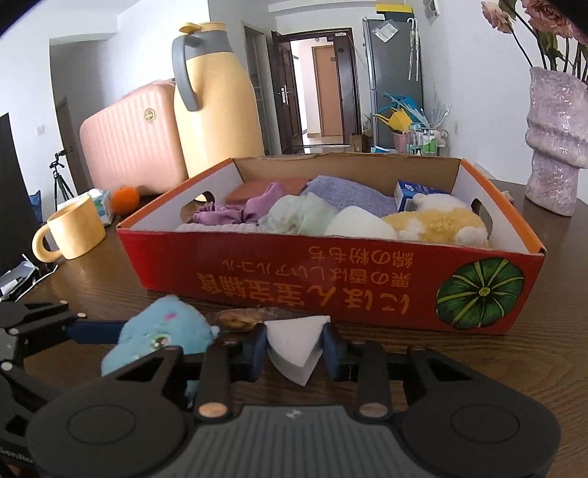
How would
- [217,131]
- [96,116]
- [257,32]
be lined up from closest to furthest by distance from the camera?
[217,131] → [96,116] → [257,32]

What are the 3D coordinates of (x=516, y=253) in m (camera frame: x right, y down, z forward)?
(0.123, -0.006, 0.115)

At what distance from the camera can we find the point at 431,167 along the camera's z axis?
0.993 ft

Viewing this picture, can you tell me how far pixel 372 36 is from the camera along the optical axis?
6.426 ft

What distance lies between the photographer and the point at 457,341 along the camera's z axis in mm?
157

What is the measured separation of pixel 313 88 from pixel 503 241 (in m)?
4.991

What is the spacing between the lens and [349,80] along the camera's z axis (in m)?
3.624

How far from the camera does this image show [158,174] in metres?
0.478

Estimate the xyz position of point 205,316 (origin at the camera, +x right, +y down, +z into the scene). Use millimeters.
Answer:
(-71, 41, 209)

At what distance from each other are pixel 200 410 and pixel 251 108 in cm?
43.9

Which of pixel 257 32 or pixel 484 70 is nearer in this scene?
pixel 484 70

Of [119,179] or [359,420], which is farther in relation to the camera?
[119,179]

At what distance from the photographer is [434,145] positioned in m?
1.558

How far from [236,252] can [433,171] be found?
0.902ft

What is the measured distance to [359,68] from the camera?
340.2 centimetres

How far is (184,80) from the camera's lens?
0.292 meters

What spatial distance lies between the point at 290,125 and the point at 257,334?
4.445m

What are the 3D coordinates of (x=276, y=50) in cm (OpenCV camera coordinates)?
(-26.1, -319.5, 316.5)

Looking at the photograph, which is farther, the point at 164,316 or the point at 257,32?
the point at 257,32

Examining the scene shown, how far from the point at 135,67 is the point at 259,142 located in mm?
3275

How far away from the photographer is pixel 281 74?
11.292 feet

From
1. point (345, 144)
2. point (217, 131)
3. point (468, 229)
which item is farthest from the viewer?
point (345, 144)

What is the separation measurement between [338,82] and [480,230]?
4818 mm
